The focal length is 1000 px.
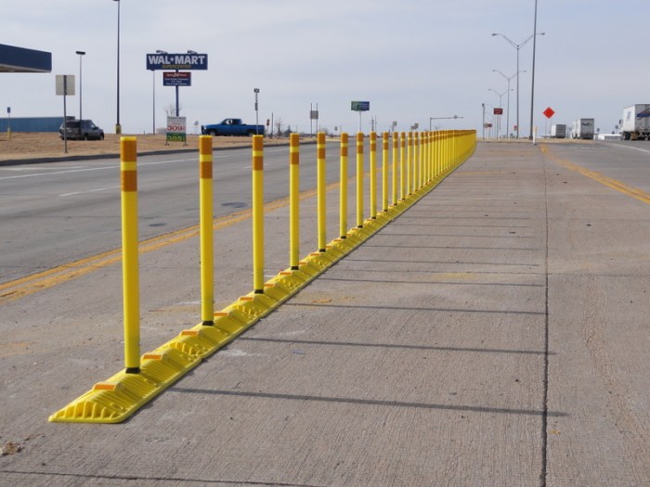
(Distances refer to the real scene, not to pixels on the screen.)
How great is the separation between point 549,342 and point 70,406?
308 centimetres

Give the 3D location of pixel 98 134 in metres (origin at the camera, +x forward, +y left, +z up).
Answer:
(63.97, 14.40, 6.98)

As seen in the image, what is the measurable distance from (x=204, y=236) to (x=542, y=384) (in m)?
2.18

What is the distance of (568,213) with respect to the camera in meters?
14.9

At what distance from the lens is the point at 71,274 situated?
936 centimetres

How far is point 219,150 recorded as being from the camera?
4859 cm

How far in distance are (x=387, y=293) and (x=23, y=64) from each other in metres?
39.8

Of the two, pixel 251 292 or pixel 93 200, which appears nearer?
pixel 251 292

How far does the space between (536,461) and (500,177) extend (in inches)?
813

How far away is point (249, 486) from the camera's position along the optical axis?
4.02 meters

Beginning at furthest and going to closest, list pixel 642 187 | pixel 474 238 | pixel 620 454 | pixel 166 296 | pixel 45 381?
pixel 642 187, pixel 474 238, pixel 166 296, pixel 45 381, pixel 620 454

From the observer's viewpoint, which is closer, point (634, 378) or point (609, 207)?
point (634, 378)

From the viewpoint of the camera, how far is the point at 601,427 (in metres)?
4.75

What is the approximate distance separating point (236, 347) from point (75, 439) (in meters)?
1.75

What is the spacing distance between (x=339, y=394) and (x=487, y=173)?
2164cm

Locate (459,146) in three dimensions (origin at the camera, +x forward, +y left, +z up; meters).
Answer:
(34.28, -4.58, 3.33)

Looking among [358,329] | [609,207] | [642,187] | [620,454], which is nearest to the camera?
[620,454]

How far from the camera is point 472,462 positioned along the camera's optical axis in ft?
14.0

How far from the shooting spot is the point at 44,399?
5164mm

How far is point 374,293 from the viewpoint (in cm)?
806

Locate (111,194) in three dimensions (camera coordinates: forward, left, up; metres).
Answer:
(19.44, 4.12, 0.95)

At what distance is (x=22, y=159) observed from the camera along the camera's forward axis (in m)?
34.0
